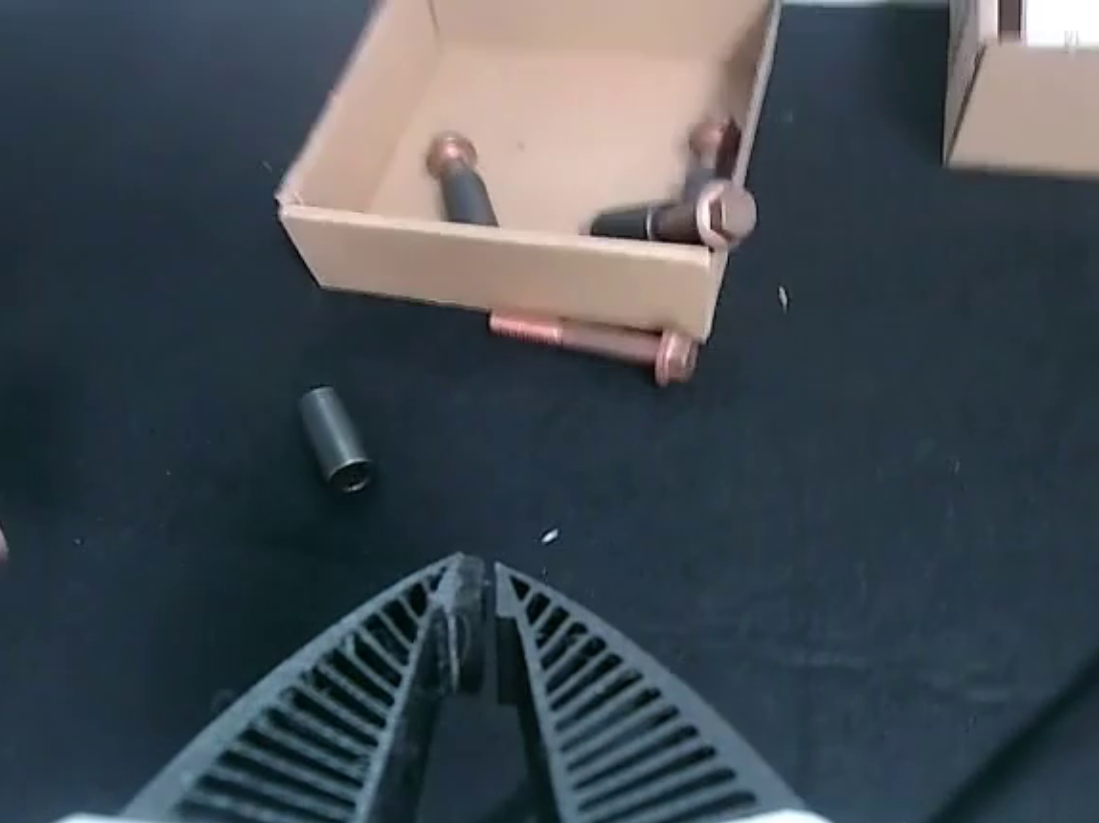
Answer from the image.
Input: What does the empty sleeve measure lengthwise, in metres? Roughly is fine.
Output: 0.04 metres
